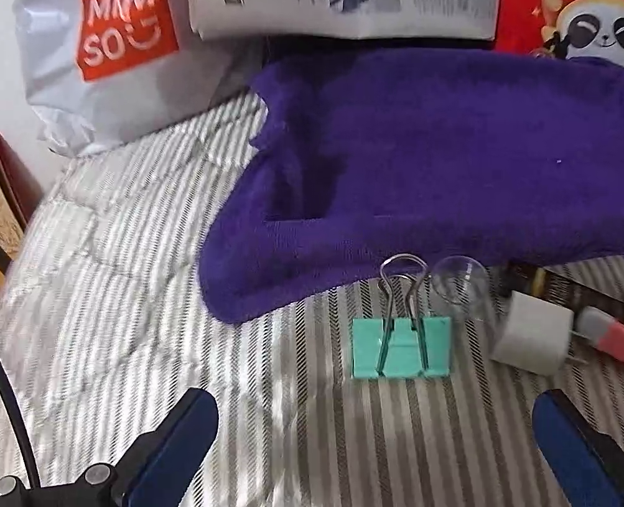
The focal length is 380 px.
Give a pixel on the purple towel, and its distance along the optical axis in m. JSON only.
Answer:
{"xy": [476, 163], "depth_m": 0.229}

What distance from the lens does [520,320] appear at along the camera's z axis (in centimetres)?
13.6

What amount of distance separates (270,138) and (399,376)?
141mm

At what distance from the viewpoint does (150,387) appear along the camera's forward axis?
169mm

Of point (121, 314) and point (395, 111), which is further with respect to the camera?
point (395, 111)

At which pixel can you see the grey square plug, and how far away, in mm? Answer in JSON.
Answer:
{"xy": [531, 340], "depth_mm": 132}

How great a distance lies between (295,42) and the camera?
309 millimetres

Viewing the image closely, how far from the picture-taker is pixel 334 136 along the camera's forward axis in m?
0.261

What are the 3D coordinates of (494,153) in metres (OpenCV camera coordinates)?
(0.122, -0.071, 0.234)

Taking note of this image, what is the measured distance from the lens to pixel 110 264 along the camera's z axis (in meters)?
0.230

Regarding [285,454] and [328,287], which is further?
[328,287]

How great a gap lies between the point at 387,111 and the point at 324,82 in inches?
2.31

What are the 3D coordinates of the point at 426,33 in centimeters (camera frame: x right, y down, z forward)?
(8.9, -19.1, 27.8)

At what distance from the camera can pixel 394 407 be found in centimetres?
14.7

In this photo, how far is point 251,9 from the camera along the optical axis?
0.701ft

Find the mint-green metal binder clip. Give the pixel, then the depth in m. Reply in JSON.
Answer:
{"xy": [401, 346], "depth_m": 0.151}

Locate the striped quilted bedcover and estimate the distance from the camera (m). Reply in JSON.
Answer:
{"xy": [384, 505], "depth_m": 0.121}

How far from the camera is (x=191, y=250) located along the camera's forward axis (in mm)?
223

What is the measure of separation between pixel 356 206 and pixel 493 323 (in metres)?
0.100

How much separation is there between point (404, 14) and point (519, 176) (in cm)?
17.1

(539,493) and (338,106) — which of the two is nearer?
(539,493)
